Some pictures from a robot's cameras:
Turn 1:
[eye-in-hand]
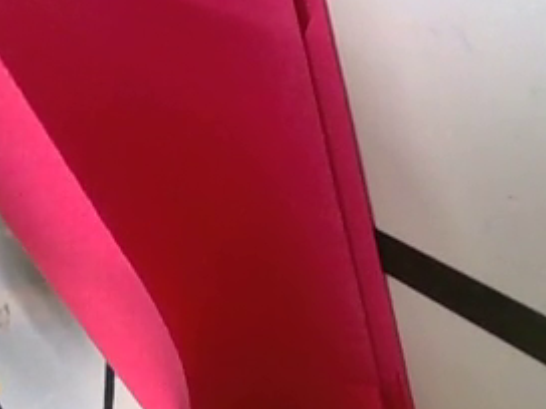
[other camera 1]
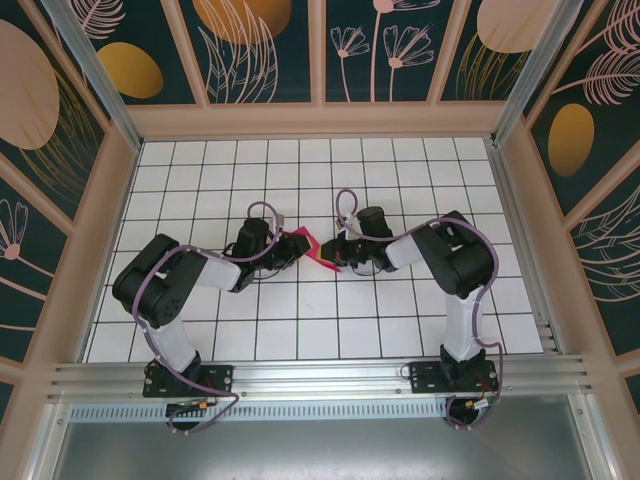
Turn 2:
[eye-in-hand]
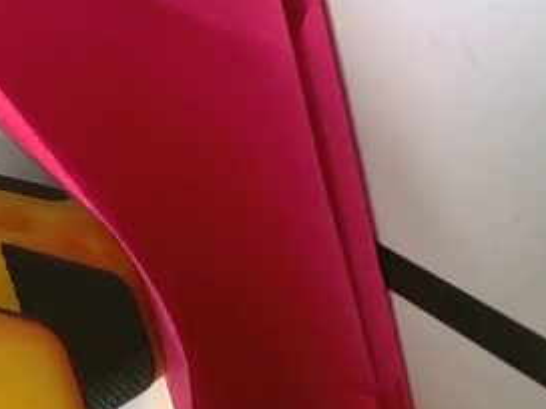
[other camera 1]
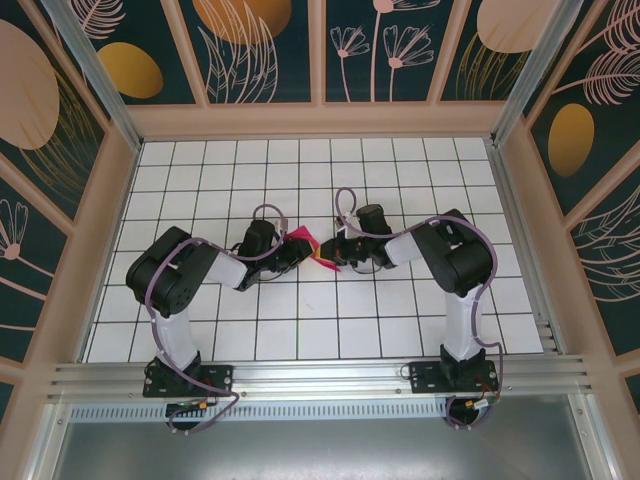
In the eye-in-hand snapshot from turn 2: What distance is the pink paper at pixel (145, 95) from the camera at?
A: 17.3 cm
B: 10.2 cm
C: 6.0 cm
B
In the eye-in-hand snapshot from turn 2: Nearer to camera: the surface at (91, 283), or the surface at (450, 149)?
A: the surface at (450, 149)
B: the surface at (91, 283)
A
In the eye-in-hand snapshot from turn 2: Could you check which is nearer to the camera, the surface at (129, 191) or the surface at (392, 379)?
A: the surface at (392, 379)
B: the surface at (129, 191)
A
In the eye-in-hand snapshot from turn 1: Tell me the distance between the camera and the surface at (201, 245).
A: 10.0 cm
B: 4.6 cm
A
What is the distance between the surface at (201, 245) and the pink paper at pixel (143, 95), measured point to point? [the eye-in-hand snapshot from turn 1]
2.2 cm
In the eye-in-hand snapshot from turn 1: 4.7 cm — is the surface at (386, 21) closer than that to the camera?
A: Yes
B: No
B
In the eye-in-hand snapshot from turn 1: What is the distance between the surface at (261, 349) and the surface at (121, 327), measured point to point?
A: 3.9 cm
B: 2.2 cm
A
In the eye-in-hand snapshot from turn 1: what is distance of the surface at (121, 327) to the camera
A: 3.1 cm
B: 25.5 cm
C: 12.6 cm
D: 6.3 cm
C
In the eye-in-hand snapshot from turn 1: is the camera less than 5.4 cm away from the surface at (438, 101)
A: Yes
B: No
B
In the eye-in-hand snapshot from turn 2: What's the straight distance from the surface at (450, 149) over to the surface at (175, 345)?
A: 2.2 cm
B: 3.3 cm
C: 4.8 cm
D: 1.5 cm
C
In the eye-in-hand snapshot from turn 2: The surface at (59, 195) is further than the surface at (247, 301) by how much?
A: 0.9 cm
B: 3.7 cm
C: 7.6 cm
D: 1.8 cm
B
